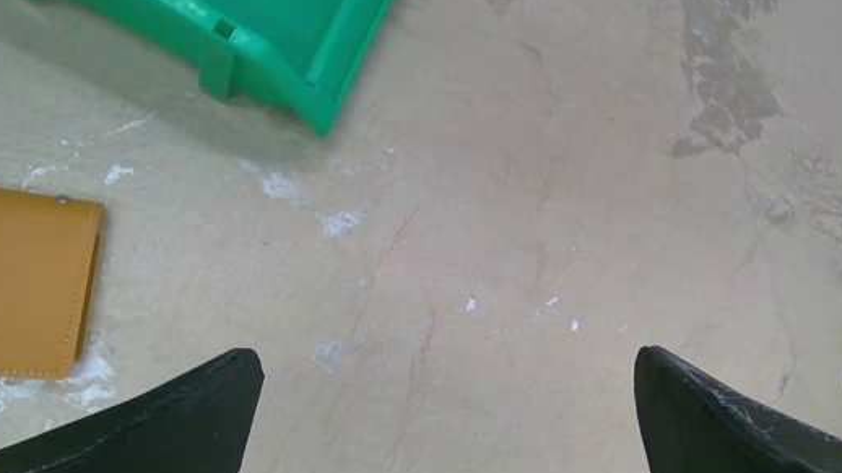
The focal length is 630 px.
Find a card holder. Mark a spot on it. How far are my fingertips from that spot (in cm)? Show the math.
Where the fingertips would meet: at (444, 362), depth: about 14.8 cm
Card holder: at (25, 249), depth: about 26.3 cm
Ahead = object depth - fingertip depth = 26.3 - 14.8 = 11.5 cm
Right of the fingertips: about -18.3 cm
Down from the fingertips: about -2.8 cm
Total distance = sqrt(ahead^2 + right^2 + down^2) = sqrt(11.5^2 + (-18.3)^2 + (-2.8)^2) = 21.8 cm
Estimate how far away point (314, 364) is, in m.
0.327
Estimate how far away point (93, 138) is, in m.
0.292
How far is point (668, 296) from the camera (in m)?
0.425
